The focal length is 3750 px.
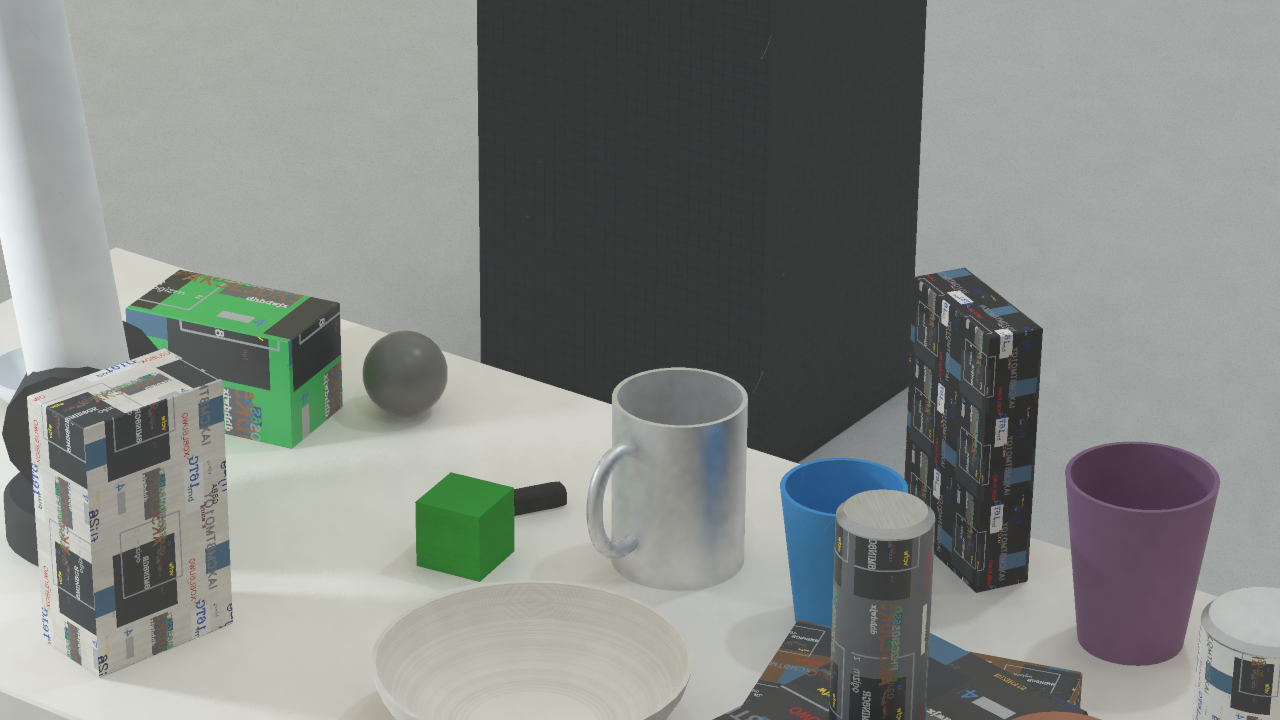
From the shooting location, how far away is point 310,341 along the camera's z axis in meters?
2.445

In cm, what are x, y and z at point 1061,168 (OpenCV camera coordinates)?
(55.4, -25.2, 492.7)

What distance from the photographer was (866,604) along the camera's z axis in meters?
1.994

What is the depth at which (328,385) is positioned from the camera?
2481mm

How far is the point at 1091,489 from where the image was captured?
7.304 ft

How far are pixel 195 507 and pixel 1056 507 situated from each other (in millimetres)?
2009

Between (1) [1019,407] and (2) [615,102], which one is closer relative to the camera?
(1) [1019,407]

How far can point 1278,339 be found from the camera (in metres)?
4.459

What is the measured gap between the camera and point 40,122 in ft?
7.197

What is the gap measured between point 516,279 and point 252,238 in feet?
2.034

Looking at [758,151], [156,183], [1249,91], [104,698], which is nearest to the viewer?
[104,698]

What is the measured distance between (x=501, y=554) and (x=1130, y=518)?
1.316 feet

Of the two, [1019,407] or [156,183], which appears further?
[156,183]

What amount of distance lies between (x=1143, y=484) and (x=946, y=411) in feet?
0.424

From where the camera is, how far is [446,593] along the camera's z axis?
2.182 metres

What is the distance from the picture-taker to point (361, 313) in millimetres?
4503

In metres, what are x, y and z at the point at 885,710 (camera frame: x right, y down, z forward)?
(0.132, 0.189, 2.021)
